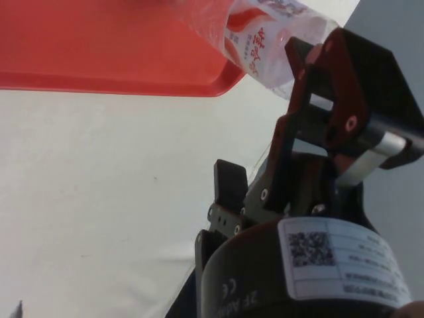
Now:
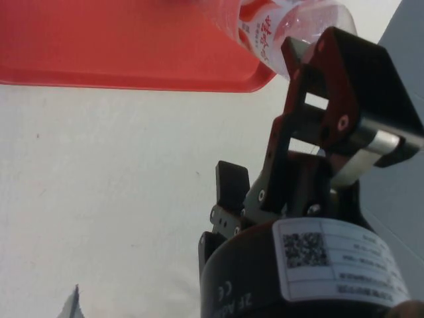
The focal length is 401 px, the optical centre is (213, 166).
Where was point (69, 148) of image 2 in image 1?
[19, 157]
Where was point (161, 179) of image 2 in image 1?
[118, 187]
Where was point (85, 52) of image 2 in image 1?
[44, 51]
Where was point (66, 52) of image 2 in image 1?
[23, 51]
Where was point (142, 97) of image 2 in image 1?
[103, 101]
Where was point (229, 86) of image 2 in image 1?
[195, 90]
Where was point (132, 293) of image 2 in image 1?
[79, 305]
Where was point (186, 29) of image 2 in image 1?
[155, 30]
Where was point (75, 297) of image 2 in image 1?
[18, 313]
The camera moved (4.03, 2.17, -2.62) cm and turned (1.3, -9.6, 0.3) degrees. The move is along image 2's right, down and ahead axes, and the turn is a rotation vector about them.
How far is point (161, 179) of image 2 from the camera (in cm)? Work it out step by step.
Match in image 1: (118, 187)
Lens distortion: small
With the camera's turn undone = (118, 187) rotated by (-1.3, 9.6, -0.3) degrees = (187, 196)
Parallax in x = 187 - 161 = 26 px
Pixels from centre = 187 - 213 = -26 px
Depth = (focal length * move right - pixels from centre * move ahead) / parallax = (401 * 4.03 - (-26) * (-2.62)) / 26 = (1616.03 - 68.12) / 26 = 1547.91 / 26 = 59.5 cm
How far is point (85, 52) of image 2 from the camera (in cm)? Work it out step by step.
Match in image 1: (44, 51)
Lens distortion: small
With the camera's turn undone = (44, 51) rotated by (-1.3, 9.6, -0.3) degrees = (119, 67)
Parallax in x = 119 - 85 = 34 px
Pixels from centre = 119 - 213 = -94 px
Depth = (focal length * move right - pixels from centre * move ahead) / parallax = (401 * 4.03 - (-94) * (-2.62)) / 34 = (1616.03 - 246.28) / 34 = 1369.75 / 34 = 40.3 cm
